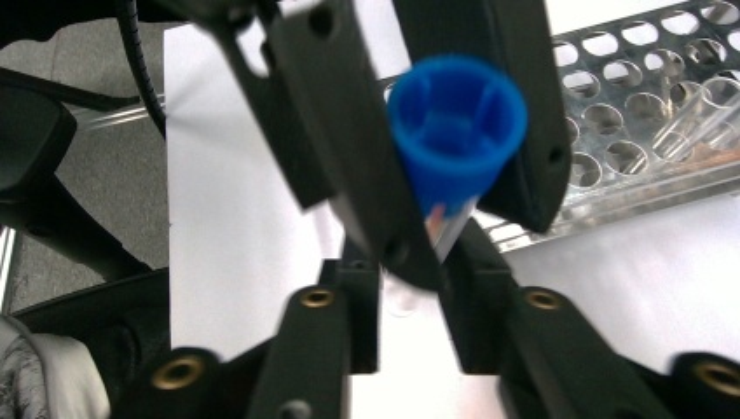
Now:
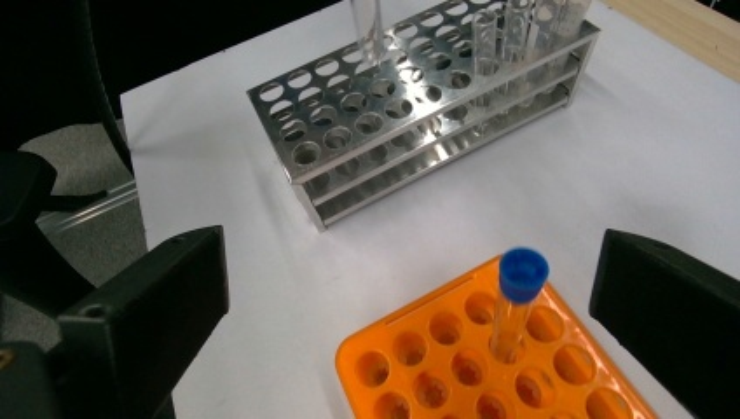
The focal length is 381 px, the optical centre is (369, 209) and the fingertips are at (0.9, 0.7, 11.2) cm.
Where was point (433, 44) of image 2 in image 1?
[599, 89]
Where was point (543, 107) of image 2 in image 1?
[707, 193]
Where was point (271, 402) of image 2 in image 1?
out of view
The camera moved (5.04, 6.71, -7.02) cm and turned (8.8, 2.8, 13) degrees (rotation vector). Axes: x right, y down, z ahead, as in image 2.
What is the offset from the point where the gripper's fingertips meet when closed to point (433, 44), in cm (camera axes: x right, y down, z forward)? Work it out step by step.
Match in image 1: (599, 89)
Lens distortion: small
Corrected for the turn = (599, 89) rotated by (-8.8, -2.8, -13) degrees = (541, 110)
Parallax in x = 541 - 433 = 108 px
Pixels from centre = 541 - 369 = 172 px
Depth = (focal length * move right - pixels from centre * move ahead) / parallax = (381 * 5.04 - 172 * (-7.02)) / 108 = (1920.24 - (-1207.44)) / 108 = 3127.68 / 108 = 29.0 cm
Right of the camera = (x - centre x) * depth / focal length = (433 - 369) * 29.0 / 381 = 4.9 cm
Down from the camera = (y - centre y) * depth / focal length = (44 - 209) * 29.0 / 381 = -12.6 cm
From the fingertips = (right, down, depth) - fingertips = (4.9, -12.6, 29.0) - (0.9, 0.7, 11.2) = (4.0, -13.3, 17.8) cm
Would closing now pinch that exact spot? no
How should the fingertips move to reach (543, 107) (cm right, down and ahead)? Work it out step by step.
Match in image 1: (707, 193)
Lens distortion: small
Corrected for the turn = (707, 193) rotated by (-8.8, -2.8, -13) degrees = (667, 180)
Parallax in x = 667 - 543 = 124 px
Pixels from centre = 667 - 369 = 298 px
Depth = (focal length * move right - pixels from centre * move ahead) / parallax = (381 * 5.04 - 298 * (-7.02)) / 124 = (1920.24 - (-2091.96)) / 124 = 4012.2 / 124 = 32.4 cm
Right of the camera: about 14.9 cm
Down from the camera: about -8.7 cm
From the fingertips = (right, down, depth) - fingertips = (14.9, -8.7, 32.4) - (0.9, 0.7, 11.2) = (14.0, -9.4, 21.2) cm
Would closing now pinch that exact spot? no
